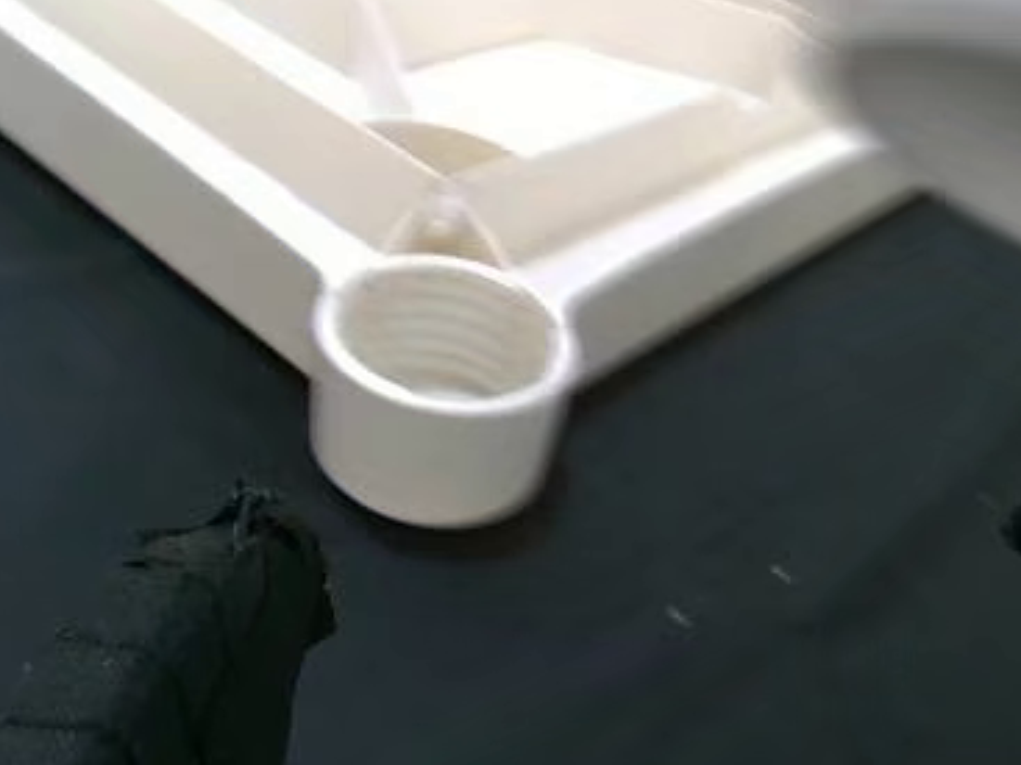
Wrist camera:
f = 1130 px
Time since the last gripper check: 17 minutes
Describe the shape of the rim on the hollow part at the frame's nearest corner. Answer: round, like a ring
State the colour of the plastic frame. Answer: The frame is white or off-white.
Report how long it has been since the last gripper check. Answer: It has been 17 minutes since the last gripper check.
Find the true width of the threaded socket at <438, 368>. A rough figure will do. Answer: Something like 5 centimeters.
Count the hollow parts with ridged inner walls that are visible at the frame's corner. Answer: There is one.
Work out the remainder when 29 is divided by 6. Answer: The remainder is 5.
